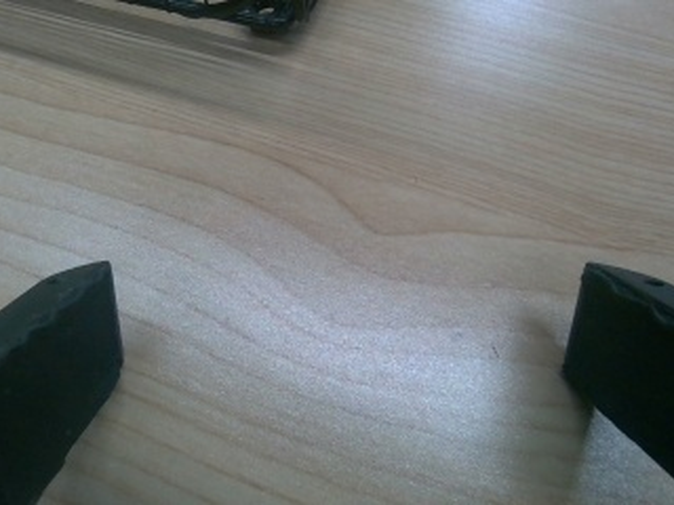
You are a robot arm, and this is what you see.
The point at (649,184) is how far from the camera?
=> Looks like 124 millimeters.
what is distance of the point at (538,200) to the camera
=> Close to 119 millimeters.
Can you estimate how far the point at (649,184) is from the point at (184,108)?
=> Roughly 126 millimeters in a straight line.
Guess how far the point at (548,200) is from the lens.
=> The camera is 119 millimeters from the point at (548,200).
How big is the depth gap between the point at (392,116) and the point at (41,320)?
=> The point at (392,116) sits 68 millimeters further back.
